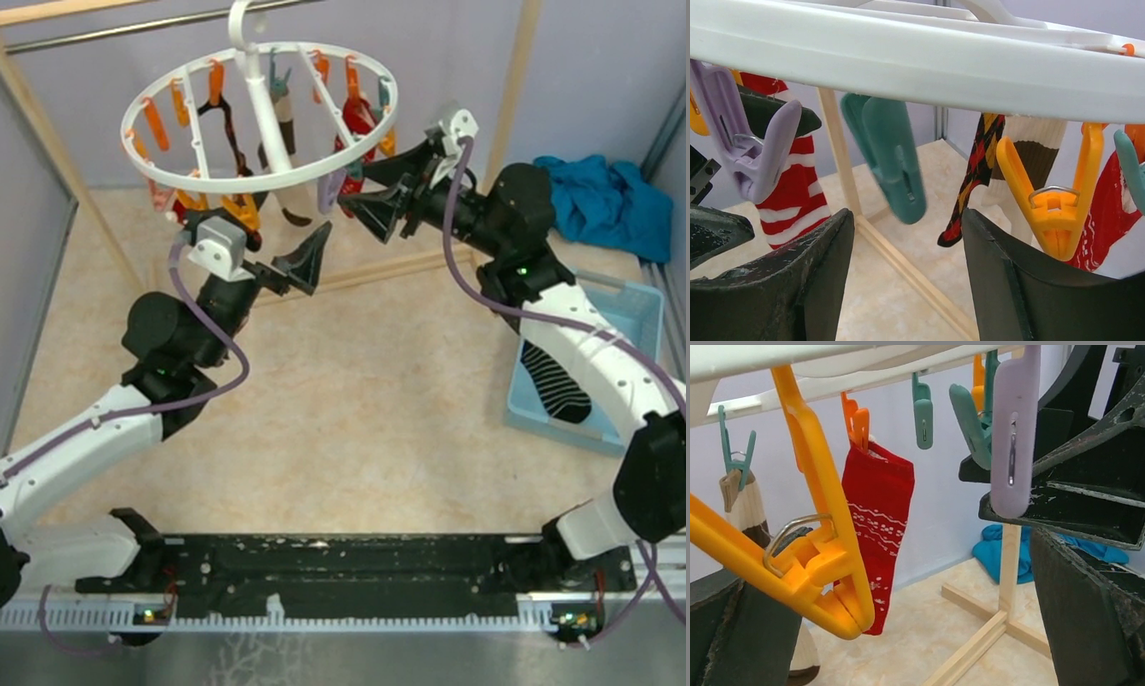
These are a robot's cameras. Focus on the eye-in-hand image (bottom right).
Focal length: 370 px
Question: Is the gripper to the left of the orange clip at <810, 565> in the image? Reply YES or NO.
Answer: NO

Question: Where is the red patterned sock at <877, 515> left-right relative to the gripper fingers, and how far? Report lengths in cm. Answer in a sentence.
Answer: The side offset from the fingertips to the red patterned sock at <877, 515> works out to 4.5 cm to the left.

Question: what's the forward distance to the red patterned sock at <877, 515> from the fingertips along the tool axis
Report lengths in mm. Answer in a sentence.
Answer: The fingertips would come level with the red patterned sock at <877, 515> after a forward move of 141 mm.

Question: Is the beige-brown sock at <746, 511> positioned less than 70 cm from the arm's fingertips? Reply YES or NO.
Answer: YES

